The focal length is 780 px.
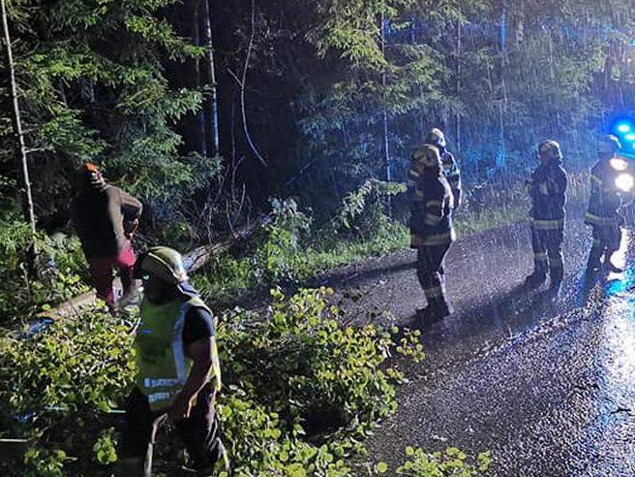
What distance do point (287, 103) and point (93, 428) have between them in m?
7.94

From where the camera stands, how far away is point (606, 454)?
18.6ft

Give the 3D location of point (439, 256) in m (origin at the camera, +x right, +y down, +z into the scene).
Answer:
(1.37, 0.20, 8.55)

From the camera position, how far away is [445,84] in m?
14.2

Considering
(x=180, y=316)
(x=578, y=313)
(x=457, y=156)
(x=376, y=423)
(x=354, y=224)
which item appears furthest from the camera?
(x=457, y=156)

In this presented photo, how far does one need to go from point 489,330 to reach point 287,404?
2.97 m

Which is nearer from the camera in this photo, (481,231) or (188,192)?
(188,192)

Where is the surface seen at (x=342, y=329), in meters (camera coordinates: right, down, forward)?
(0.27, 0.95, 8.20)

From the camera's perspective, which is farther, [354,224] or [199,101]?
[354,224]

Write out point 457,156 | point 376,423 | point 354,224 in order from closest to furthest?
1. point 376,423
2. point 354,224
3. point 457,156

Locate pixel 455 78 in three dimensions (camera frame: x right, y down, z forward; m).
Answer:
(2.59, -3.00, 14.31)

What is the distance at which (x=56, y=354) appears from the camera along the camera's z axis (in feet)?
19.3

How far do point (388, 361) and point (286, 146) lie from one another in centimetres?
598

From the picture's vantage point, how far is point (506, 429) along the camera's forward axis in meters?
6.11

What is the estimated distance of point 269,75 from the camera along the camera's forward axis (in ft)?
40.7

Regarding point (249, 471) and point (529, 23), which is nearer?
point (249, 471)

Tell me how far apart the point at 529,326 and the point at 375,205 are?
14.6 ft

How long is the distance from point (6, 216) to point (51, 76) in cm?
165

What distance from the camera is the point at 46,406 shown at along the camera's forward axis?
547 cm

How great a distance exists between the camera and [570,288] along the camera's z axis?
9.41m

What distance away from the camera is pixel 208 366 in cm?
464

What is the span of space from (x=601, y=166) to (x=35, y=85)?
6.68m

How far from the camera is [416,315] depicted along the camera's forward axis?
28.4 ft
